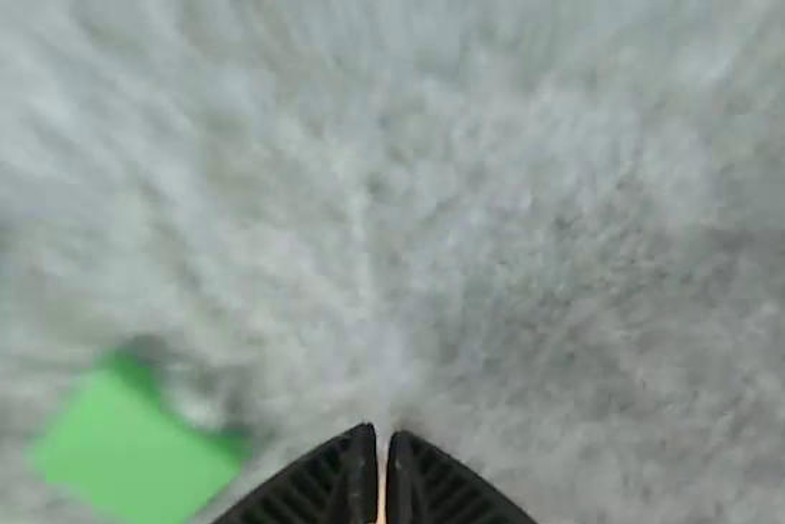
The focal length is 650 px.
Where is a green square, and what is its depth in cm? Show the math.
Pixel: (128, 452)
Edges: (68, 403), (207, 502)
Span in pixels = √((207 - 68)² + (502 - 403)²) = 171 px
True span ≈ 3.6 cm
Distance from the camera = focal length × true span / span in pixels = 650 × 3.6 / 171 = 13.7 cm
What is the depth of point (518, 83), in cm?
11.5
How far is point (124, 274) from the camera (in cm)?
13.0
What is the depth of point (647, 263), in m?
0.130
